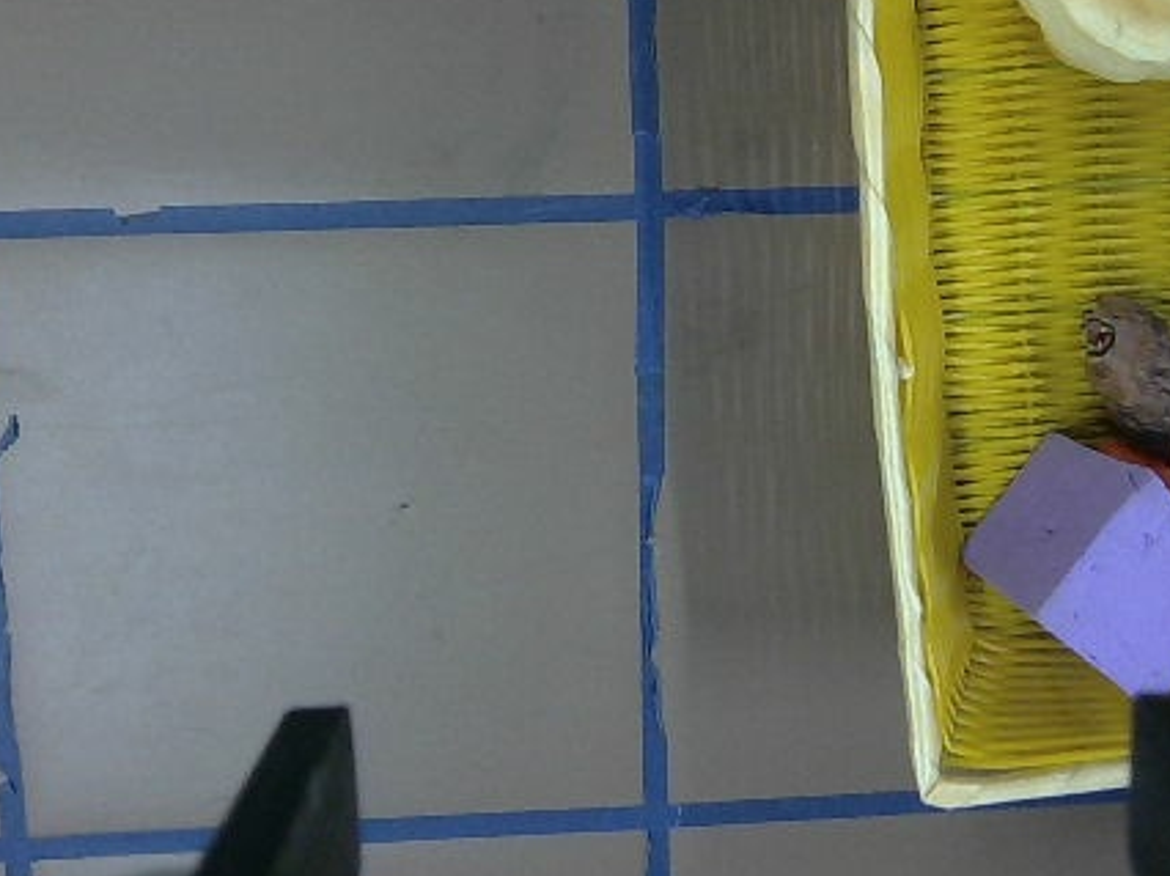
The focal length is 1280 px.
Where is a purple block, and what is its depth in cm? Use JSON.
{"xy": [1088, 542], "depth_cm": 40.8}
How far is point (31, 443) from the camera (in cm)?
45.7
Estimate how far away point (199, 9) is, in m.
0.440
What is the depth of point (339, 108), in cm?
44.7
